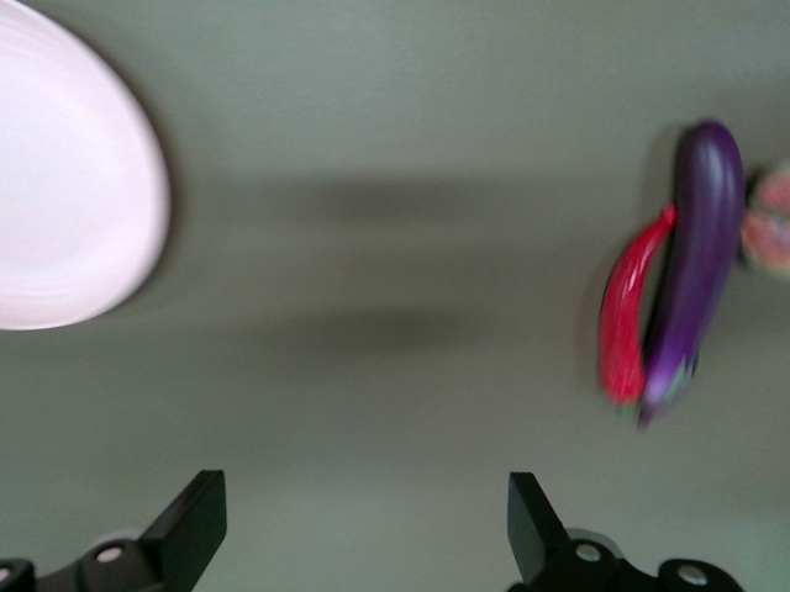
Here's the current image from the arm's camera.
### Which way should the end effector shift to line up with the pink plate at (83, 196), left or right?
Left, as far as I can tell.

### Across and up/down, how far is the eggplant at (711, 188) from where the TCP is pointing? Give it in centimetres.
Roughly 22.1 cm to the right and 12.5 cm up.

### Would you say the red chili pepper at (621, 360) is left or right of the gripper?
I'm going with right.

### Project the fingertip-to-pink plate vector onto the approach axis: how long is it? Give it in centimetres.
The pink plate is 15.1 cm ahead.

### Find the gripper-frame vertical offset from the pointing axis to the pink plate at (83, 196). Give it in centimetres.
The up/down offset of the pink plate at (83, 196) from the tool axis, in gripper coordinates, is 11.7 cm up.

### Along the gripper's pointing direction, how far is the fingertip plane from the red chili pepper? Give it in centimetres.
22.0 cm ahead.

